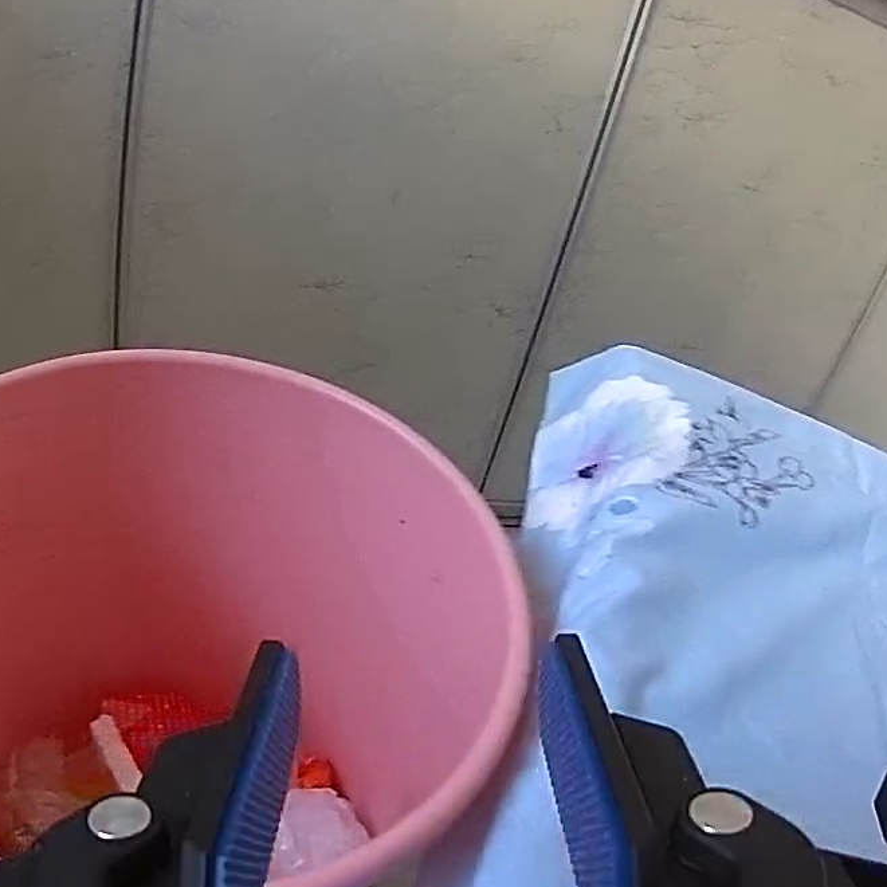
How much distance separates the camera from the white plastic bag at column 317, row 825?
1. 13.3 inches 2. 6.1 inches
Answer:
1
